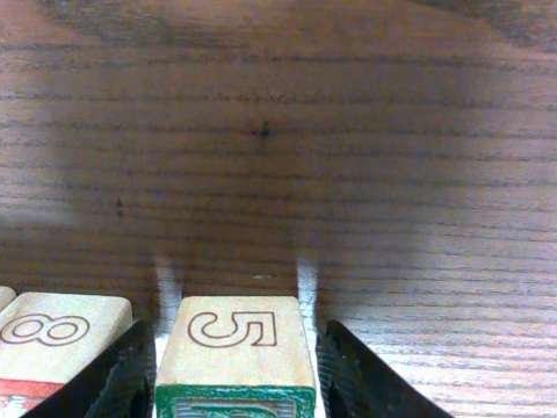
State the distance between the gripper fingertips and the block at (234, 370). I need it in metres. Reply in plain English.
The block at (234, 370) sits 0.024 m from the gripper's fingertips.

